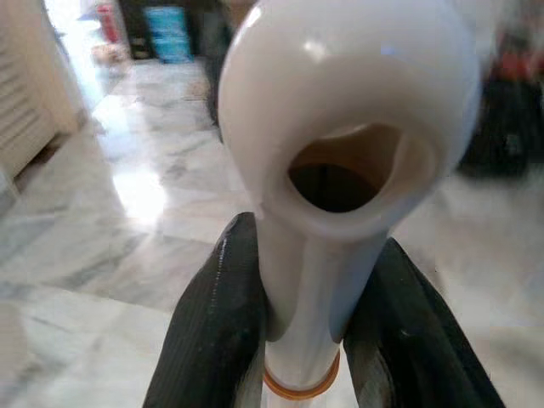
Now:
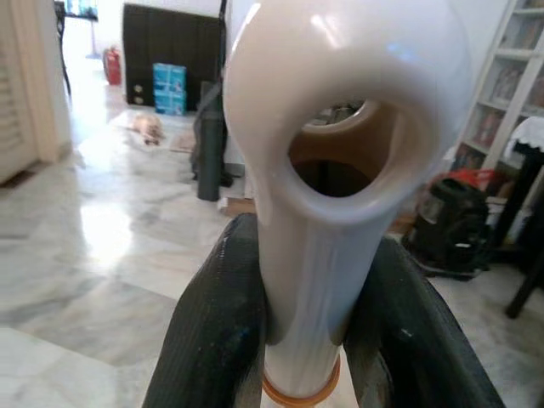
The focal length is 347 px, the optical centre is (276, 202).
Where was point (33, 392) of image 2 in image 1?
[107, 343]
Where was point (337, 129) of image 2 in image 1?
moved
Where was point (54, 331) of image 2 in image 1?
[112, 289]
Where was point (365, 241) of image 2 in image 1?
on the gripper
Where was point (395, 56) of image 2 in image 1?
moved
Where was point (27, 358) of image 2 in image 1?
[94, 315]
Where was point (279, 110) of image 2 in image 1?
moved
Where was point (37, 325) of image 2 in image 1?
[95, 285]
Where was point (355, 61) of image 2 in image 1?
moved
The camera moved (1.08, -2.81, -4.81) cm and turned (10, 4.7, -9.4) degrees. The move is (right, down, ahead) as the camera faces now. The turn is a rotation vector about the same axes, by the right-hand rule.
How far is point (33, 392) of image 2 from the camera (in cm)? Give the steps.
Same point in image 1: (107, 343)
Lens distortion: small
Without the rotation = (107, 343) rotated by (-10, -4.7, 9.4) degrees = (24, 391)
Disparity in x = 24 - 33 = -9 px, too small to triangulate
Depth ≈ 84.8 cm
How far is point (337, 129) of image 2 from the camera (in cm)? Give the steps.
Same point in image 1: it moved, so can't triangulate
Depth ≈ 6.7 cm
